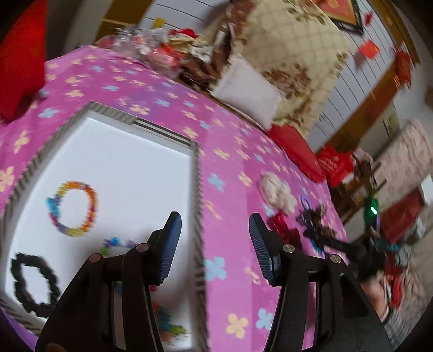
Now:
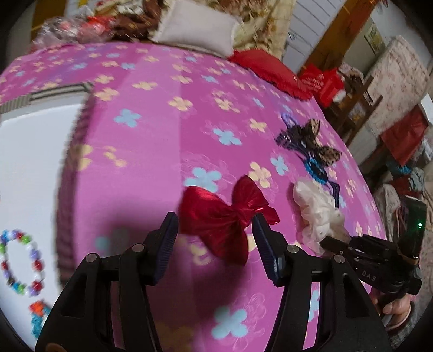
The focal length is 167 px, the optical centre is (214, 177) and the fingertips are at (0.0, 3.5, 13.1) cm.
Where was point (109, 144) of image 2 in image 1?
[209, 200]
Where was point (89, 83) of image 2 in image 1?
[192, 141]
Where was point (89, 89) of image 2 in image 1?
[193, 147]
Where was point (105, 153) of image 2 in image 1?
[207, 205]
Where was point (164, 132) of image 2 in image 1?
[239, 201]
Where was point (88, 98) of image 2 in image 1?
[194, 156]
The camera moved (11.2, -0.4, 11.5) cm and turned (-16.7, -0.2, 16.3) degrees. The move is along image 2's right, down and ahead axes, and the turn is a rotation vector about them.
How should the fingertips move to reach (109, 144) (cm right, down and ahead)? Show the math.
Match in image 1: (209, 200)
Lens distortion: too large to triangulate
Depth by eye ≈ 16.3 cm
Right of the camera ≈ -12.1 cm
Down from the camera ≈ -3.8 cm
Offset = (right, down, depth) - fingertips = (-12.1, -3.8, 16.3) - (0.0, 3.5, 13.1) = (-12.1, -7.3, 3.2) cm
Between the fingers? no
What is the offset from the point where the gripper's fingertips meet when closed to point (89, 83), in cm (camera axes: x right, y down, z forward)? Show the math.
Match in image 1: (192, 141)
Lens distortion: too large to triangulate
Depth by eye ≈ 15.7 cm
Right of the camera ≈ -17.4 cm
Down from the camera ≈ -13.1 cm
Offset = (right, down, depth) - fingertips = (-17.4, -13.1, 15.7) - (0.0, 3.5, 13.1) = (-17.4, -16.6, 2.6) cm
Between the fingers? no
